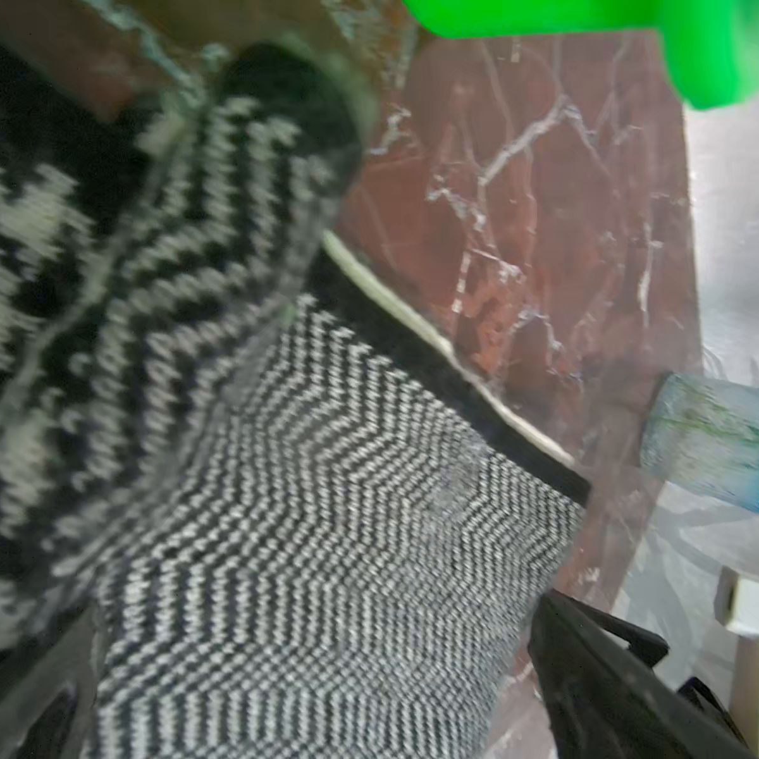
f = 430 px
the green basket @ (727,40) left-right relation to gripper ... right
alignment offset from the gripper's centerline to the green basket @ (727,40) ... right: 85 millimetres, up: 107 millimetres
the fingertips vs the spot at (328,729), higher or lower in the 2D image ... higher
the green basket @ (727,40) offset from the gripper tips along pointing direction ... 45 millimetres
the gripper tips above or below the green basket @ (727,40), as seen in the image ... below
